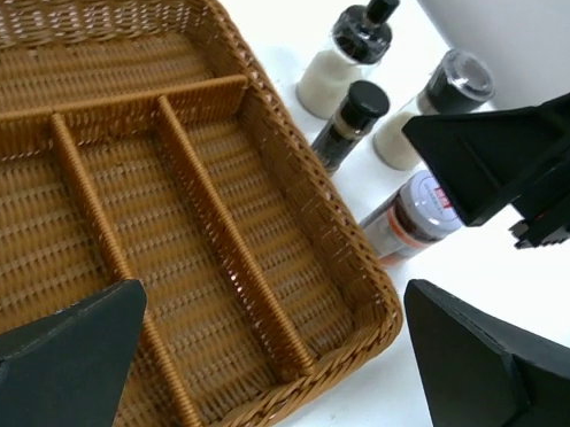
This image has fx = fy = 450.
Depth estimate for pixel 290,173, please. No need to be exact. Roughly 16 in
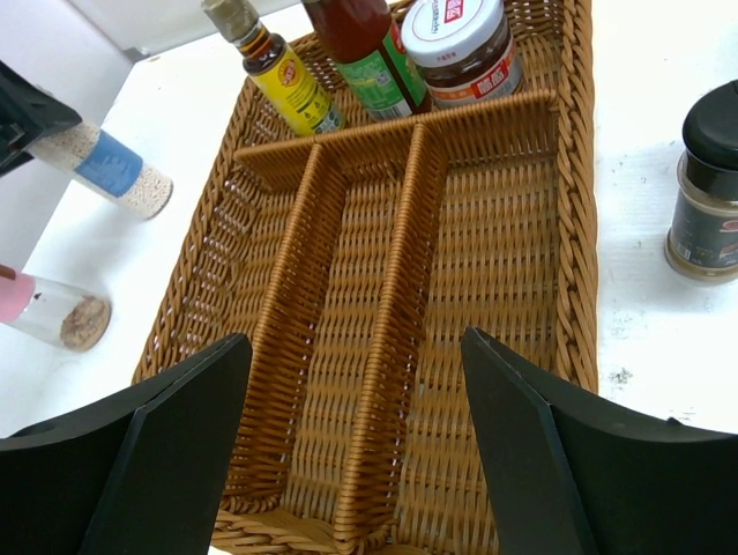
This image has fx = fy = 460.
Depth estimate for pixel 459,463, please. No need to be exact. Roughly 10 in
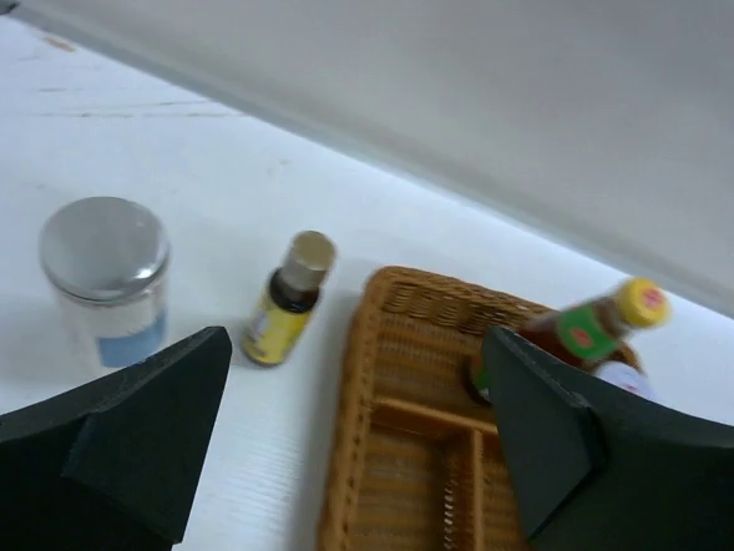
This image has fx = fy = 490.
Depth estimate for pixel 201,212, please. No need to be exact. Roughly 18 in
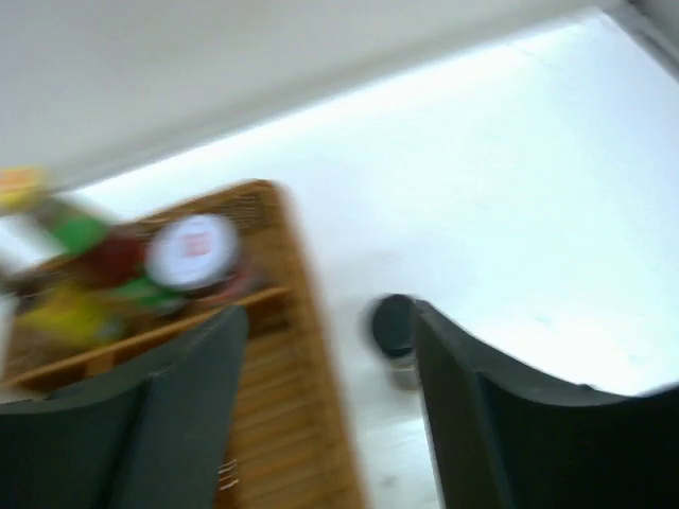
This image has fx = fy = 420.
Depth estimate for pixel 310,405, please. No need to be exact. Roughly 13 in
